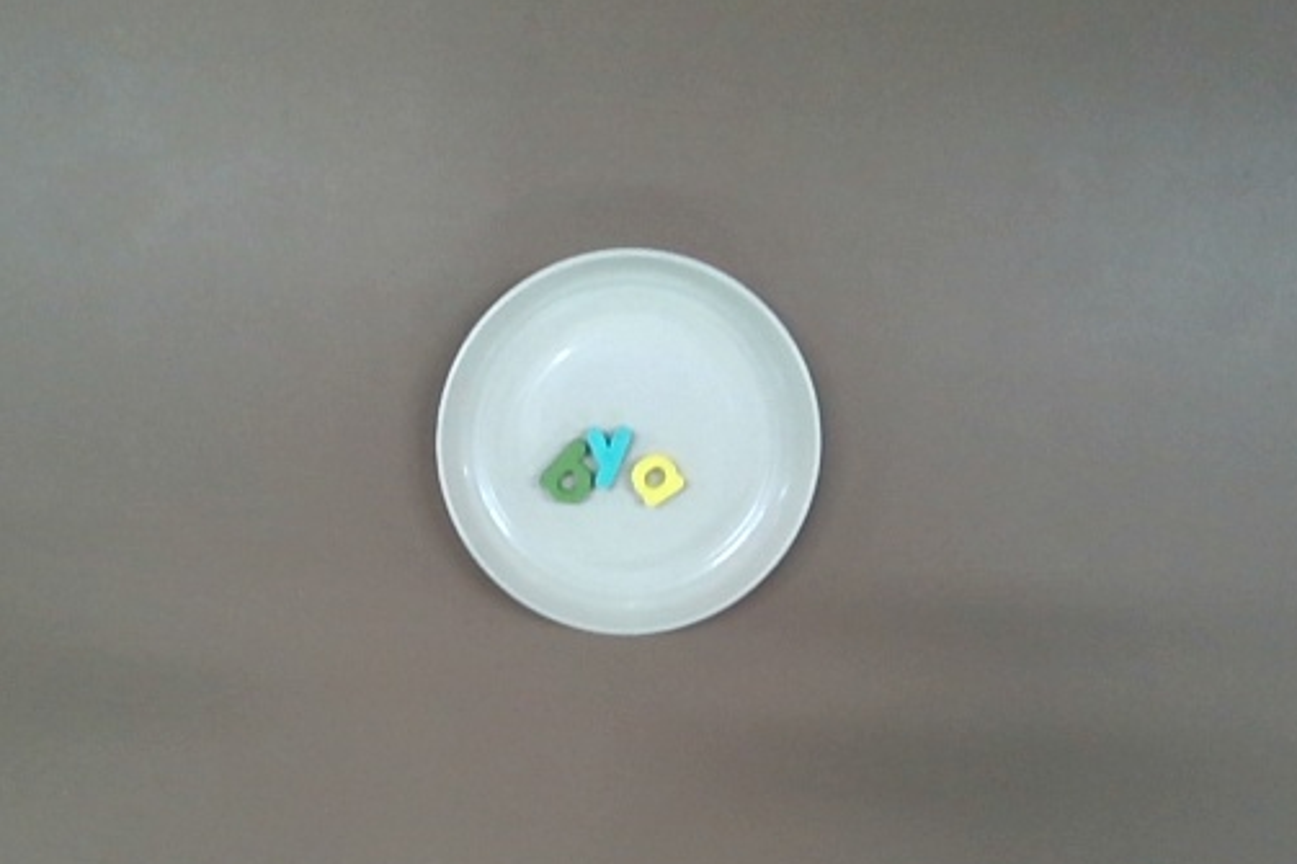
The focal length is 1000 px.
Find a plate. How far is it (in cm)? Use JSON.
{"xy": [651, 341], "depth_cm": 52.3}
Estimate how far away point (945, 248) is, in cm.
51.4
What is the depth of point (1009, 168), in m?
0.51
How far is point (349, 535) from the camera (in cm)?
55.5
